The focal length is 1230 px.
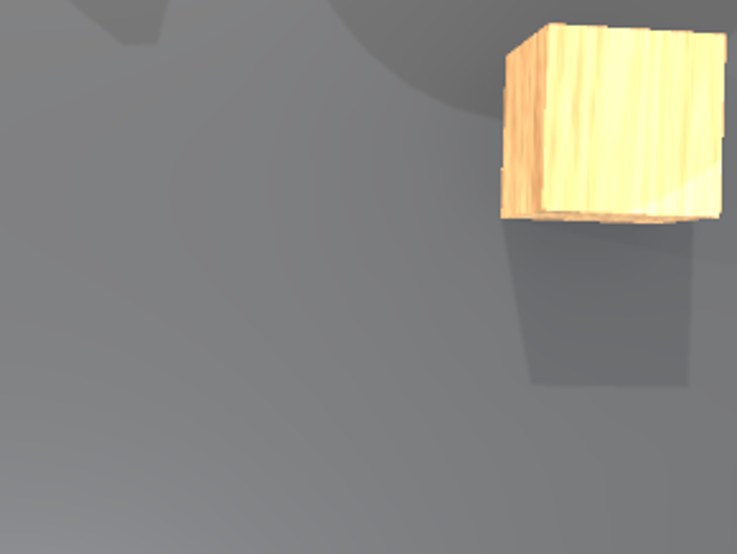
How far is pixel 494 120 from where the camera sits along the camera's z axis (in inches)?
7.73

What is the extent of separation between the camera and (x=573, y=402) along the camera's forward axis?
0.650 ft

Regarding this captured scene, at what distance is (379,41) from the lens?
0.637ft

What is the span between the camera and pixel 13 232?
188mm

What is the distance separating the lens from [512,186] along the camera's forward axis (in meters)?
0.19

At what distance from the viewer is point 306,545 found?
19.3 cm

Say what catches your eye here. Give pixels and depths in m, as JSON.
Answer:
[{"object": "block", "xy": [613, 125], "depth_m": 0.172}]

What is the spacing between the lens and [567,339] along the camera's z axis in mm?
198
